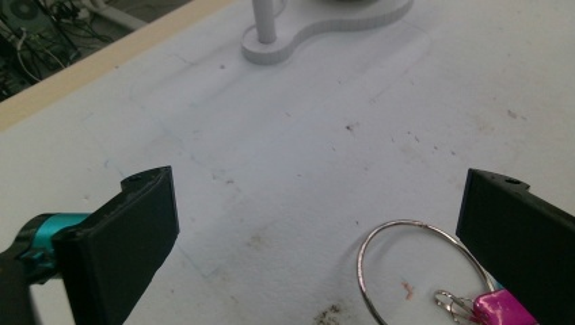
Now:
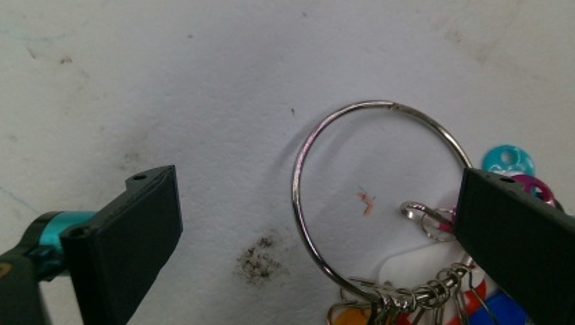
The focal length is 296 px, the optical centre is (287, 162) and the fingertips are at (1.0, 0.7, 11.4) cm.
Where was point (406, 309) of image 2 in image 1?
out of view
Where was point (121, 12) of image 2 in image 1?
[263, 160]
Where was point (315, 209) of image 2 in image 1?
[370, 289]
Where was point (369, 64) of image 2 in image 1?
[406, 198]
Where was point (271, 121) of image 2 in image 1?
[343, 227]
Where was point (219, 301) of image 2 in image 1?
out of view
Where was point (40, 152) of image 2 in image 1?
[204, 229]
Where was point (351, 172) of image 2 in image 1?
[396, 267]
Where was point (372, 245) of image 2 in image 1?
[413, 323]
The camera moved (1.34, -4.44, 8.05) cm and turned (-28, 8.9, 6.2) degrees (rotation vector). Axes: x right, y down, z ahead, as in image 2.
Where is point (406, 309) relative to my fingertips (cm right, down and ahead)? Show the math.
Same point in image 1: out of view, so can't triangulate
Depth: about 12.3 cm
Right of the camera = (x - centre x) * depth / focal length = (406 - 287) * 12.3 / 296 = 4.9 cm
Down from the camera = (y - centre y) * depth / focal length = (309 - 162) * 12.3 / 296 = 6.1 cm
Offset = (right, down, depth) - fingertips = (4.9, 6.1, 12.3) - (1.0, 0.7, 11.4) = (3.9, 5.4, 0.9) cm
Between the fingers? no
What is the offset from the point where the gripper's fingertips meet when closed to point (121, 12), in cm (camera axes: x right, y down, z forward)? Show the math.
Same point in image 1: (263, 160)
Lens distortion: small
With the camera's turn undone = (263, 160) rotated by (28, -8.9, -6.2) degrees = (199, 6)
Disparity in x = 199 - 121 = 78 px
Pixels from centre = 199 - 287 = -88 px
Depth = (focal length * move right - pixels from centre * move ahead) / disparity = (296 * 1.34 - (-88) * 8.05) / 78 = (396.64 - (-708.4)) / 78 = 1105.04 / 78 = 14.2 cm
Right of the camera = (x - centre x) * depth / focal length = (121 - 287) * 14.2 / 296 = -8.0 cm
Down from the camera = (y - centre y) * depth / focal length = (12 - 162) * 14.2 / 296 = -7.2 cm
Offset = (right, down, depth) - fingertips = (-8.0, -7.2, 14.2) - (1.0, 0.7, 11.4) = (-9.0, -7.9, 2.8) cm
Between the fingers? no
